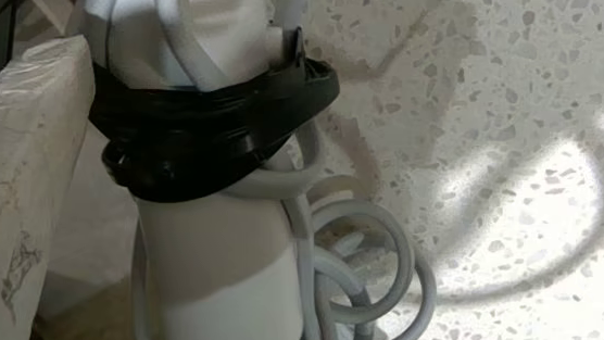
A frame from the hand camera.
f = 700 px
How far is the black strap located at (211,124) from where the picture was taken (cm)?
12.2 cm
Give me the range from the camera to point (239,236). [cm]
14.8 cm
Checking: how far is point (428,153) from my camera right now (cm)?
19.5 cm
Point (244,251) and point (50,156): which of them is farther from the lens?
point (244,251)
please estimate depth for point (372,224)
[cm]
20.3 cm
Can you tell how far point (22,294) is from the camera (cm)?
9.0 cm
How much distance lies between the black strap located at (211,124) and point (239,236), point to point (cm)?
3.4 cm
